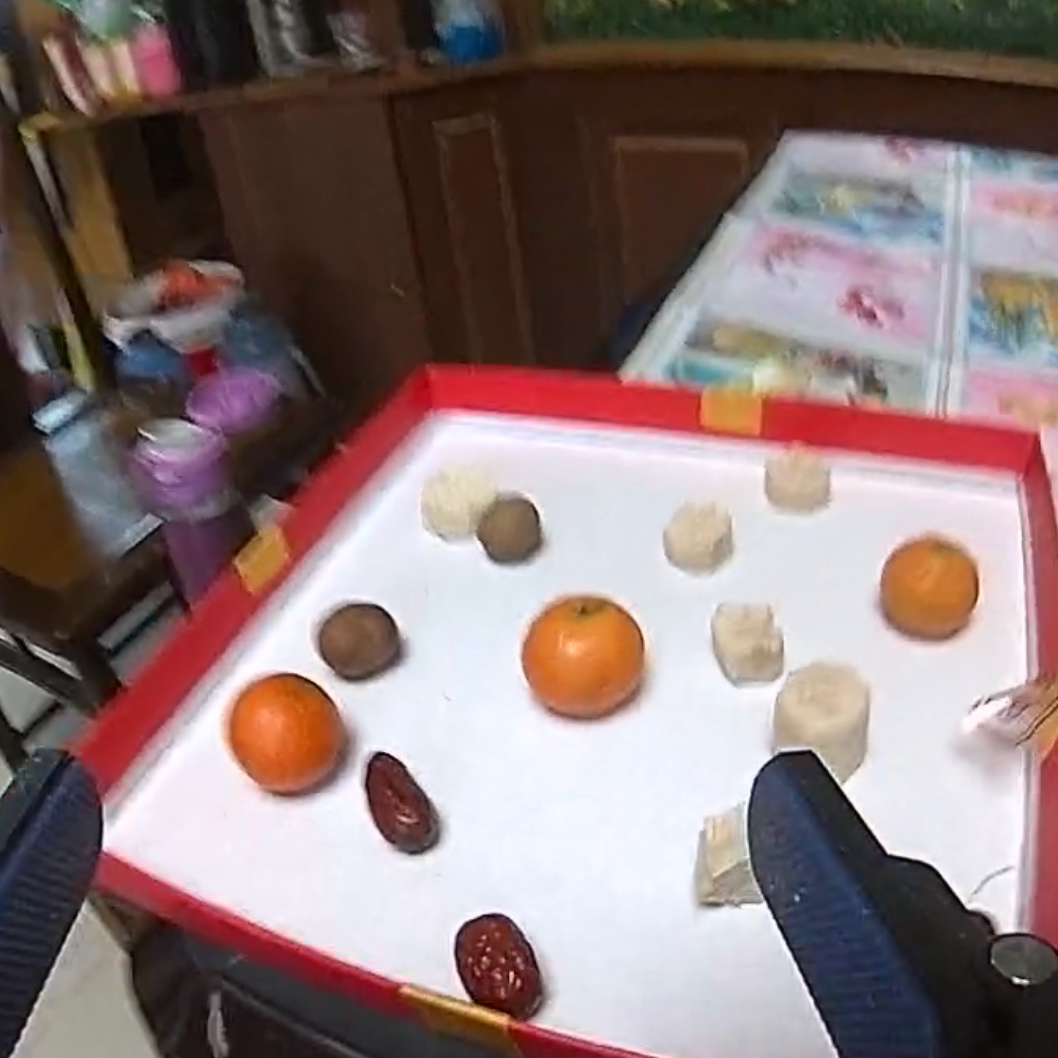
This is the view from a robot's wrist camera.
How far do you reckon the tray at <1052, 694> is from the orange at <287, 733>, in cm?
about 21.1 centimeters

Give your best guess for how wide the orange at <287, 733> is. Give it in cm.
about 3.3 centimeters

